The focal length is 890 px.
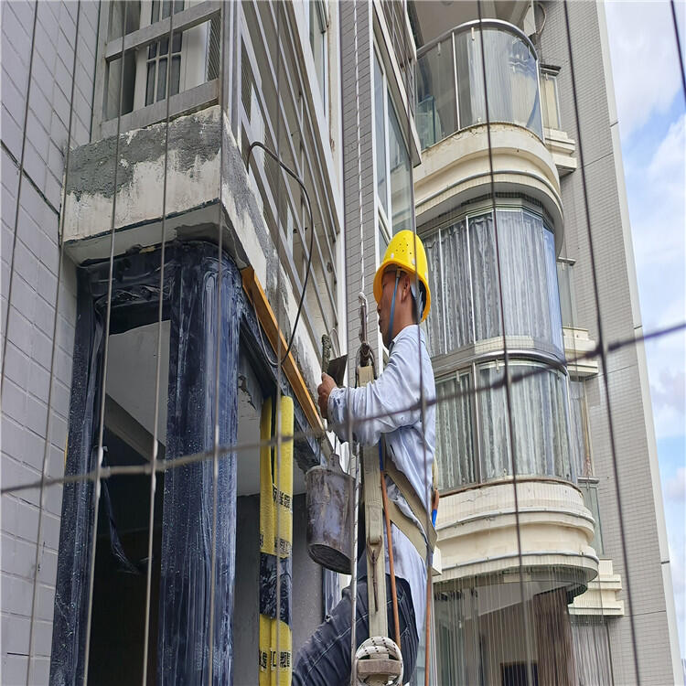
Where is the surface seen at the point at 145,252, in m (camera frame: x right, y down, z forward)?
(-0.83, -0.38, 3.73)

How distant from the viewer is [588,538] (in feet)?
39.3

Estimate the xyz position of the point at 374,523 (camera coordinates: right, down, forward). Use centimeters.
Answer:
(11, 62, 305)

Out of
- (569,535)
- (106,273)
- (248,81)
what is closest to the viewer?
(106,273)

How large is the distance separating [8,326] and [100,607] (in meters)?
3.49

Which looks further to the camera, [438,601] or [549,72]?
[549,72]

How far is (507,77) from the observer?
546 inches

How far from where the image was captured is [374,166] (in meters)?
8.82

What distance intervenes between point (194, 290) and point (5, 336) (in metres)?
0.81

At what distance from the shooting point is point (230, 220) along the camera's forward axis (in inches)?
142

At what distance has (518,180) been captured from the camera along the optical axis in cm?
1352

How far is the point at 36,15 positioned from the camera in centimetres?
325

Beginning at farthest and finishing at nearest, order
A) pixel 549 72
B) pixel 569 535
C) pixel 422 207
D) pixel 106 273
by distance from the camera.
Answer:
1. pixel 549 72
2. pixel 422 207
3. pixel 569 535
4. pixel 106 273

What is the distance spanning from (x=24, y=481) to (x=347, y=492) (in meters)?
1.15

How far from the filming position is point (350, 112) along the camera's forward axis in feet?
30.0

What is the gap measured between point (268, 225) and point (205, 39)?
131 centimetres

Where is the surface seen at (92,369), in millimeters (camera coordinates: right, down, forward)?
(-1026, 107, 3652)

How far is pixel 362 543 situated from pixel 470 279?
1006cm

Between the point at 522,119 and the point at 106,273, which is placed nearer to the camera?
the point at 106,273

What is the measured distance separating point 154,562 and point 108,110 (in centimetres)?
317

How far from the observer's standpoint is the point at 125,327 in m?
4.00

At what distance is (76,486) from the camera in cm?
343
